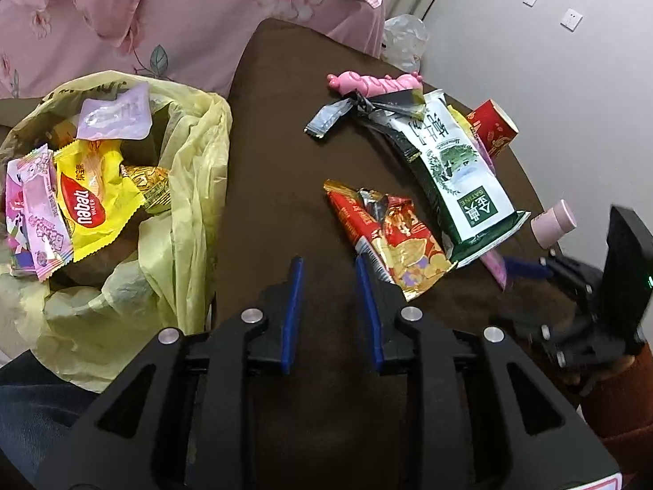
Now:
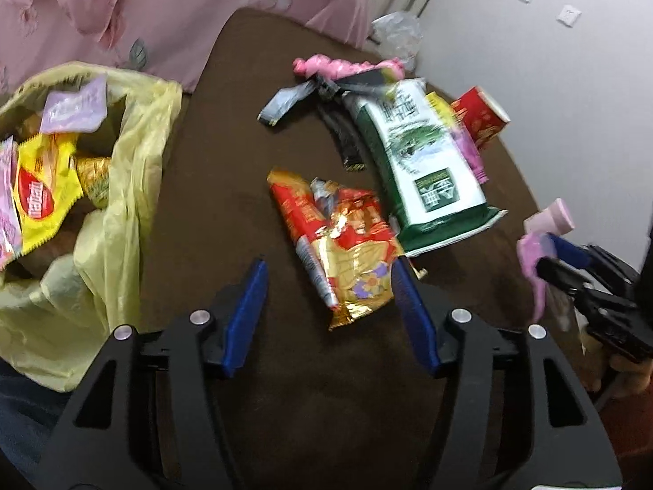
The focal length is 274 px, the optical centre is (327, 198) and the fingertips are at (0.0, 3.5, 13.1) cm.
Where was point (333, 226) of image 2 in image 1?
[385, 227]
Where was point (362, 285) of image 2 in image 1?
[409, 275]
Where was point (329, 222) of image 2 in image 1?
[382, 225]
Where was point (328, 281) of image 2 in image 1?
[388, 271]
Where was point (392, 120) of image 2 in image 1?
[427, 141]
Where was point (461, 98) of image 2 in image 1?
[476, 111]
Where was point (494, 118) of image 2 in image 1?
[506, 129]
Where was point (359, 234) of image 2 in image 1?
[403, 233]
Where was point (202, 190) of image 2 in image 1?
[266, 198]
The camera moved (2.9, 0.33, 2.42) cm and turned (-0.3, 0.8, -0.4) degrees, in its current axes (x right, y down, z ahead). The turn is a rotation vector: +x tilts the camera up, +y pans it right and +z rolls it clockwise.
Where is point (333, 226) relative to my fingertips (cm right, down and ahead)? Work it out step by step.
In image 1: (385, 227)
Lens distortion: small
Corrected for the turn = (385, 227) rotated by (0.3, -0.8, 0.4) degrees = (381, 226)
Disparity in x = 381 − 333 = 48 px
Pixels from centre = 381 − 327 = 54 px
Depth = (focal length × move right − pixels from centre × move ahead) / disparity = (274 × 2.9 − 54 × 2.42) / 48 = (794.6 − 130.68) / 48 = 663.92 / 48 = 13.8 cm
Right of the camera = (x − centre x) × depth / focal length = (333 − 327) × 13.8 / 274 = 0.3 cm
Down from the camera = (y − centre y) × depth / focal length = (226 − 198) × 13.8 / 274 = 1.4 cm
From the fingertips = (right, down, depth) − fingertips = (0.3, 1.4, 13.8) − (0.0, 3.5, 13.1) = (0.3, -2.1, 0.7) cm
Would the fingertips close on that exact spot? no
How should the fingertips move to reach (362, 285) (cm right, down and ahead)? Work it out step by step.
In image 1: (409, 275)
Lens distortion: too large to triangulate
Estimated depth ≈ 12.2 cm
Right of the camera ≈ 1.7 cm
Down from the camera ≈ 4.0 cm
From the fingertips = (right, down, depth) − fingertips = (1.7, 4.0, 12.2) − (0.0, 3.5, 13.1) = (1.7, 0.5, -0.9) cm
Would the fingertips close on that exact spot? yes
